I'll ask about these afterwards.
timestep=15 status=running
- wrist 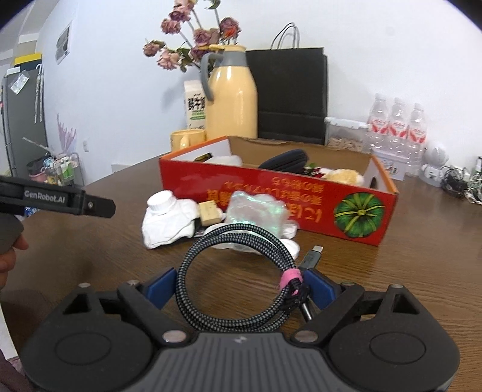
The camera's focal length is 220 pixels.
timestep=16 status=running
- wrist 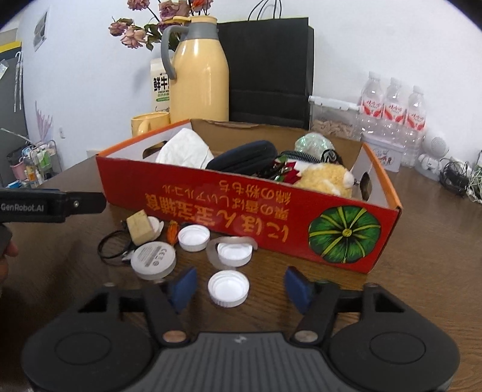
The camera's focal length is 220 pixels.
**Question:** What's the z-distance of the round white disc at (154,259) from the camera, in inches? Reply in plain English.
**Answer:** It's roughly 7.0 inches from the lens.

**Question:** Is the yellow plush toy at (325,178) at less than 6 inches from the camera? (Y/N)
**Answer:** N

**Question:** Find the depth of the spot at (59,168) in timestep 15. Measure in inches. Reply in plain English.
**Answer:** 48.7 inches from the camera.

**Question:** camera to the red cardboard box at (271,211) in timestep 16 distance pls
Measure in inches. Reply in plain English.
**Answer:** 7.0 inches or so.

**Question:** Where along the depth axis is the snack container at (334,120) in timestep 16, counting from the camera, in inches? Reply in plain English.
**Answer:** Approximately 16.8 inches.

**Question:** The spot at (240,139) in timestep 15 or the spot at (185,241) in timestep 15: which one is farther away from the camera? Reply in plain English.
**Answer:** The spot at (240,139) in timestep 15 is more distant.

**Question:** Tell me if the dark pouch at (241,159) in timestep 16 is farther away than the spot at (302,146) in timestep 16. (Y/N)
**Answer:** N

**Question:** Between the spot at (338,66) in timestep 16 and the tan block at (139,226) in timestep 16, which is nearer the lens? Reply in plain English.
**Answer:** The nearer one is the tan block at (139,226) in timestep 16.

